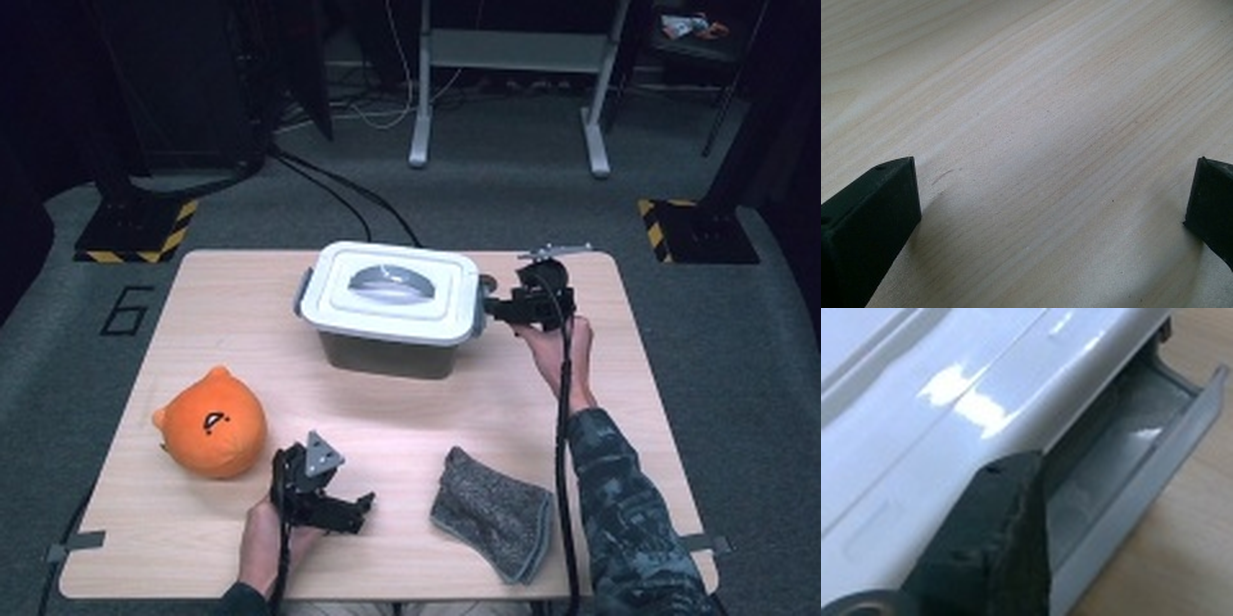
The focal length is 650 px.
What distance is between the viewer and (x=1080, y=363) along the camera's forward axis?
0.126 m

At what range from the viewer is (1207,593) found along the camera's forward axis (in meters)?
0.221

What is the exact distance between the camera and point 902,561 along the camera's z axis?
95 millimetres

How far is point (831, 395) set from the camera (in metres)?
0.151

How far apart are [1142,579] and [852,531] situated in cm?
15.1

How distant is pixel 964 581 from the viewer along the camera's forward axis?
7.2 centimetres

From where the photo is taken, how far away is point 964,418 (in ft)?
0.387

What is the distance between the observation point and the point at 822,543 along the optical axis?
0.100 metres

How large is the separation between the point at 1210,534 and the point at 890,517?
0.526 ft

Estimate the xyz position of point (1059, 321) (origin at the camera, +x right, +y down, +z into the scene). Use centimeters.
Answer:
(0.7, -2.9, 13.3)

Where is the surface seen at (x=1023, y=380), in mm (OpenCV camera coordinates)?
(0, -16, 125)

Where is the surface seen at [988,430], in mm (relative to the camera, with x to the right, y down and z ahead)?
(-6, -5, 111)

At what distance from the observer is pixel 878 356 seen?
154mm

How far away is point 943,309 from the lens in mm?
158

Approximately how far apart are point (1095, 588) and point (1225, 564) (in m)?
0.048

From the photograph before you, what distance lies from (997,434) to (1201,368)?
0.620ft
